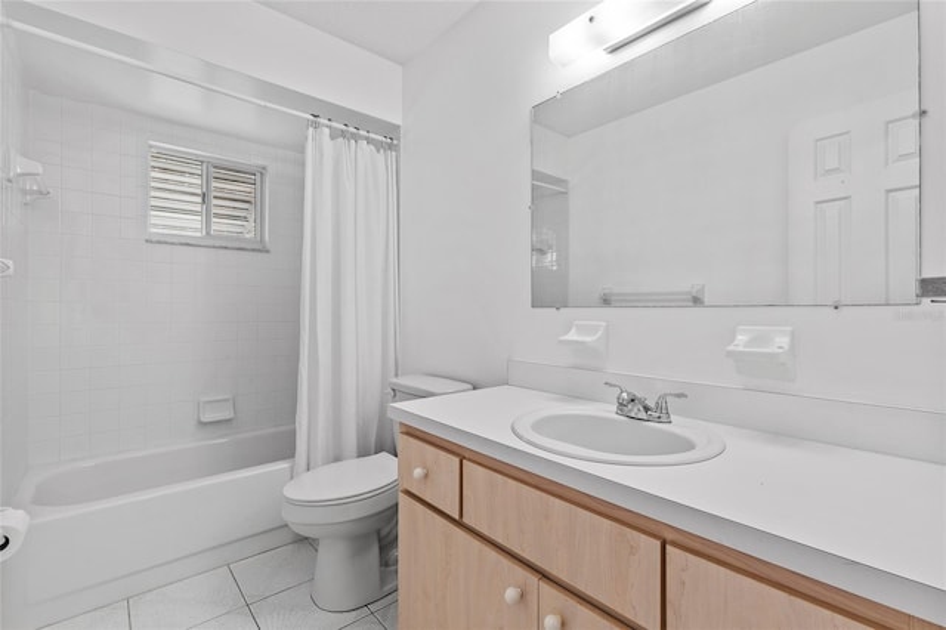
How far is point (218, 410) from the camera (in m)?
2.59
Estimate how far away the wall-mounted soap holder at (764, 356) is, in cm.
100.3
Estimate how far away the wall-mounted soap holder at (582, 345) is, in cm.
138.6
